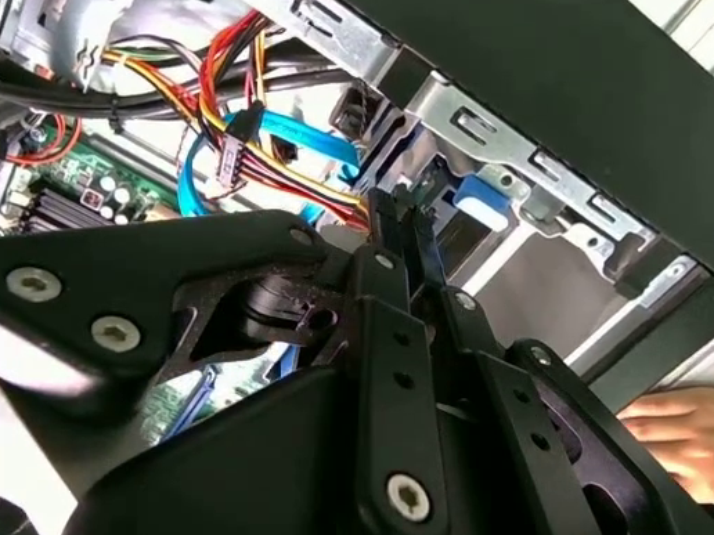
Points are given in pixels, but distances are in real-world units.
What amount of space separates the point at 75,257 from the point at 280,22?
7.8cm

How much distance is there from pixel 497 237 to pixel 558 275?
0.257 feet

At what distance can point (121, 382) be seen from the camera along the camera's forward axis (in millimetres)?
67

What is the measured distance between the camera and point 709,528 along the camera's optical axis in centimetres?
8.8

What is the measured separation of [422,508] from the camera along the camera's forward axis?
64 mm

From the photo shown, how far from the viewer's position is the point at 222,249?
0.097 m

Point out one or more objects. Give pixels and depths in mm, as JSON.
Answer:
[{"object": "carrier", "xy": [476, 202], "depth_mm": 158}]

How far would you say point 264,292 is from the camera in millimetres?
108

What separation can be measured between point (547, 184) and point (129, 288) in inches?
4.47

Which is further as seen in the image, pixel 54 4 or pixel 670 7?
pixel 670 7

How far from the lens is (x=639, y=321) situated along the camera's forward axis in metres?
0.173

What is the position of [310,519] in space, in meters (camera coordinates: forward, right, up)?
(0.065, -0.005, -0.030)

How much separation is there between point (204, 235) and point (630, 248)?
0.128 meters

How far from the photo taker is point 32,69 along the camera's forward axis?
9.46 inches

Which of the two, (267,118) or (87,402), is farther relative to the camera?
(267,118)

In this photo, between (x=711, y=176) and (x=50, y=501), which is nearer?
(x=50, y=501)

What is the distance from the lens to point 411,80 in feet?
0.444

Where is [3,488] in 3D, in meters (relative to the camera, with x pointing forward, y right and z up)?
(0.073, -0.048, -0.030)
